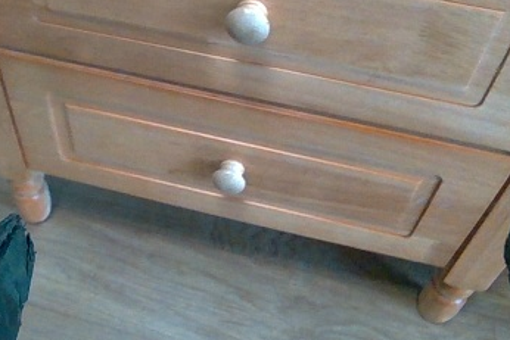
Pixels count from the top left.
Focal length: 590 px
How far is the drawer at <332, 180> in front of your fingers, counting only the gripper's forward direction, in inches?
10.7
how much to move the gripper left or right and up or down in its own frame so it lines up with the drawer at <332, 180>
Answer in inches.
right by 3.3, then down by 7.9
